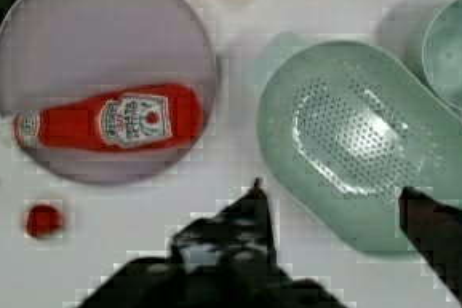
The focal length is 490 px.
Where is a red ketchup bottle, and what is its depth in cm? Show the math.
Location: (144, 118)
Endpoints: (11, 133), (202, 111)
Size in the image = sqrt((202 - 11)**2 + (133 - 111)**2) = 192 px
Physical size ~ 21.0 cm
Distance = focal length * physical size / size in the image = 490 * 21.0 / 192 = 53.6 cm
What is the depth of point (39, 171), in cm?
57.5
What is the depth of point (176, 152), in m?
0.558
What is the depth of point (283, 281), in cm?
9.4
